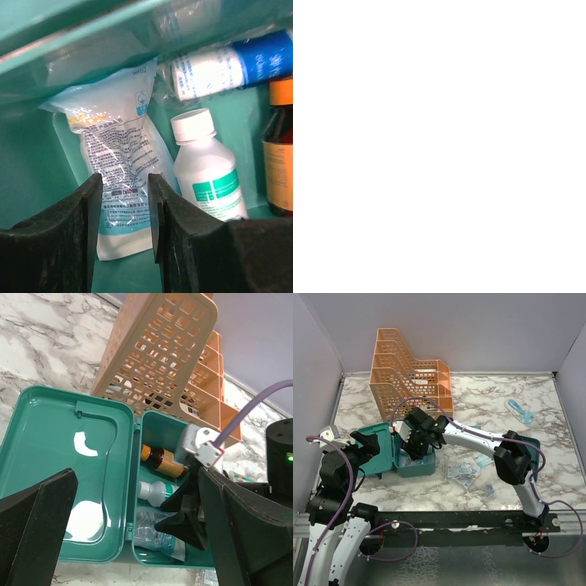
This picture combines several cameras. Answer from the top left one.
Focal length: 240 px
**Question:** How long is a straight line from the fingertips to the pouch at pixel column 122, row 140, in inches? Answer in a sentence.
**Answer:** The pouch at pixel column 122, row 140 lies roughly 1.4 inches from the fingertips.

